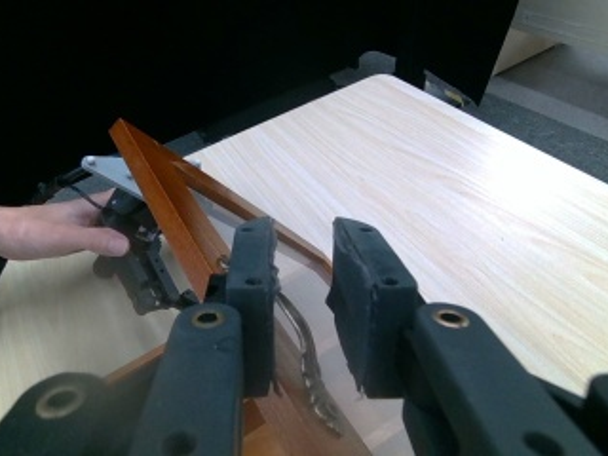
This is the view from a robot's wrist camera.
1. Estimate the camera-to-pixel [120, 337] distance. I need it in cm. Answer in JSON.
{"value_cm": 36}
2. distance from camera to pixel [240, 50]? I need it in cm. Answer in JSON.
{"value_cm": 111}
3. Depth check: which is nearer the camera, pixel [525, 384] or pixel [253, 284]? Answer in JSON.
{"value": "pixel [525, 384]"}
